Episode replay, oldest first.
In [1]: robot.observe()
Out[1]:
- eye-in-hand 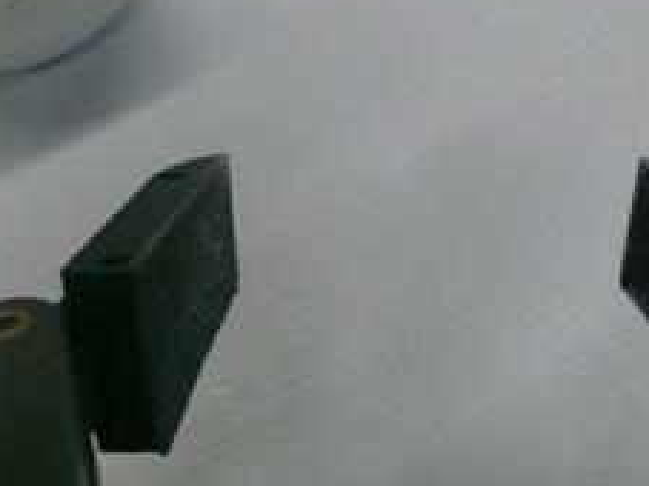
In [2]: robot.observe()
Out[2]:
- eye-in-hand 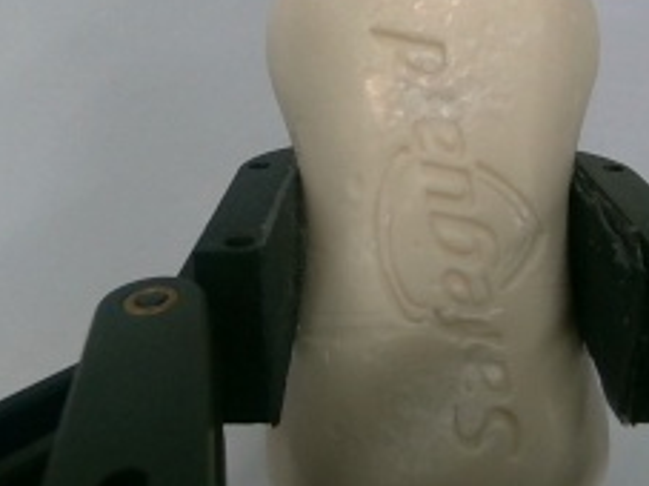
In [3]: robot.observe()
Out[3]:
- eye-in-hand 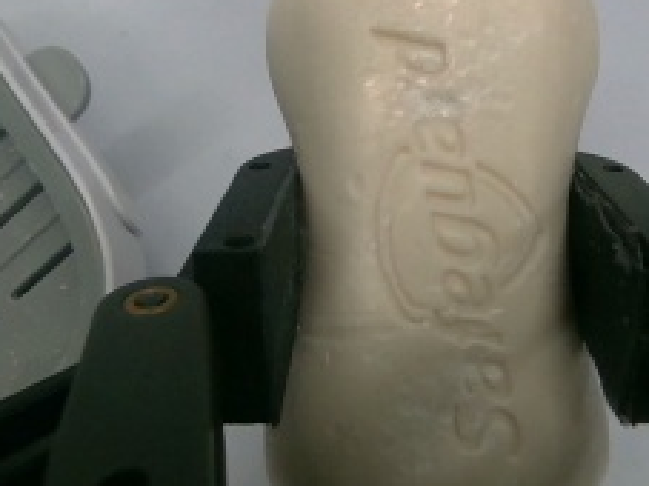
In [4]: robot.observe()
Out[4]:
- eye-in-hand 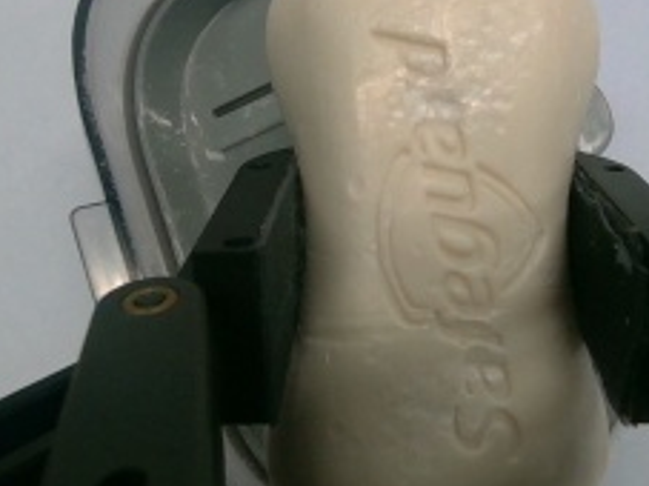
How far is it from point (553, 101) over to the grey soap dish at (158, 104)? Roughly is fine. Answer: About 9 cm.
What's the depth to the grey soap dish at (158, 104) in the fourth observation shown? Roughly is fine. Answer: About 14 cm.
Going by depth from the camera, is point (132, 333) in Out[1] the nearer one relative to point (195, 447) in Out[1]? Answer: Yes.
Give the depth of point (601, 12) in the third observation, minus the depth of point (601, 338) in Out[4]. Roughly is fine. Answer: 11 cm.
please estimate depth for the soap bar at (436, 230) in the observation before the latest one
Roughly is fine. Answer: About 8 cm.
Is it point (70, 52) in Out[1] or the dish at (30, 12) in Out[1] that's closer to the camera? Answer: The dish at (30, 12) in Out[1].
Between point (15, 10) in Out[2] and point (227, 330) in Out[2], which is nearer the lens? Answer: Point (227, 330) in Out[2].
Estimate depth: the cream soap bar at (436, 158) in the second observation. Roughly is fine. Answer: About 8 cm.
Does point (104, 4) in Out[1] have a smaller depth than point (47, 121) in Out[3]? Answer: No.
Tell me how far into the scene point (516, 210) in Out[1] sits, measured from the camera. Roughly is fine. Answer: About 17 cm.
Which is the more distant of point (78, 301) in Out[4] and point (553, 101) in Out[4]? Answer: Point (78, 301) in Out[4].
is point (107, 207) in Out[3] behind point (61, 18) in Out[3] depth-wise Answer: No.
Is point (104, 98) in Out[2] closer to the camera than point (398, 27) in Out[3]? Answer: No.
